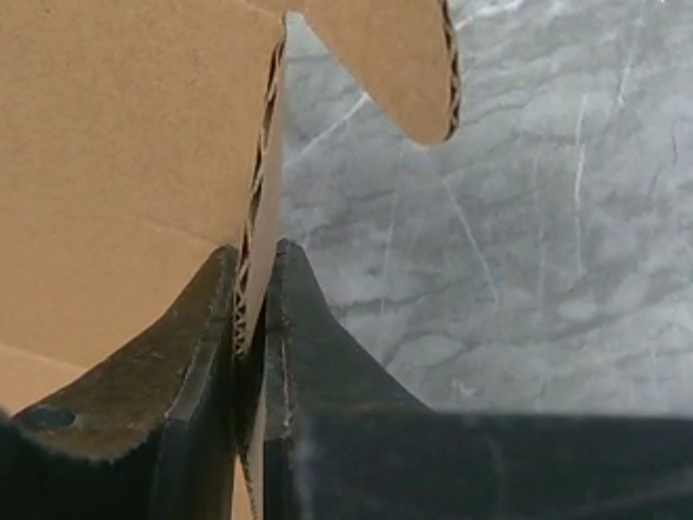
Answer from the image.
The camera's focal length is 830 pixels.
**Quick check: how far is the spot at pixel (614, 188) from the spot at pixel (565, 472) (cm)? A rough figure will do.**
~21 centimetres

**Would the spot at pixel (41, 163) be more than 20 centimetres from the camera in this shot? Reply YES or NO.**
NO

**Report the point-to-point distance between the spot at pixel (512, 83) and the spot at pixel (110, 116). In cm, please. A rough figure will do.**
~13 centimetres

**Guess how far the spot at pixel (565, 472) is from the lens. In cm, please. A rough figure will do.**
~3 centimetres

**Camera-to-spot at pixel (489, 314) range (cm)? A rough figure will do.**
~22 centimetres

